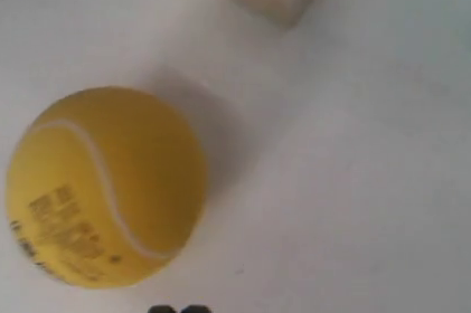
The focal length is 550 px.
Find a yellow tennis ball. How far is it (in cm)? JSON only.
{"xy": [106, 190], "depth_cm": 14.4}
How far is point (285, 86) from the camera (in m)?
0.200
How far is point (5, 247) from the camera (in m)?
0.208
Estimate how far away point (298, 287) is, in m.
0.183
